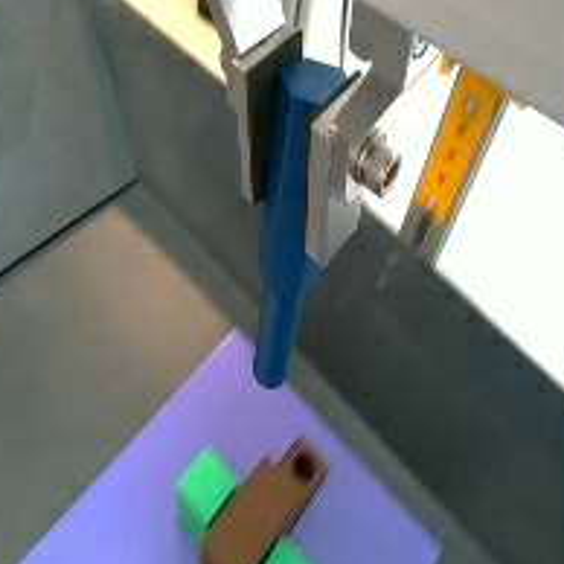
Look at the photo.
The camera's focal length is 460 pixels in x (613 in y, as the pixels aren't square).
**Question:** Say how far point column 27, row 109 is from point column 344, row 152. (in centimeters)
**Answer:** roughly 50.9 cm

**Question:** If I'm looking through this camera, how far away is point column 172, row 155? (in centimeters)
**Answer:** Roughly 53.6 cm.

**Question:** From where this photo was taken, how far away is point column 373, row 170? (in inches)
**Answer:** Point column 373, row 170 sits about 4.5 in away.

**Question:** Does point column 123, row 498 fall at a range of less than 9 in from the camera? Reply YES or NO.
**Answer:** NO

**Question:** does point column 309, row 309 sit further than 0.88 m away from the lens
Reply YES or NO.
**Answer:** NO

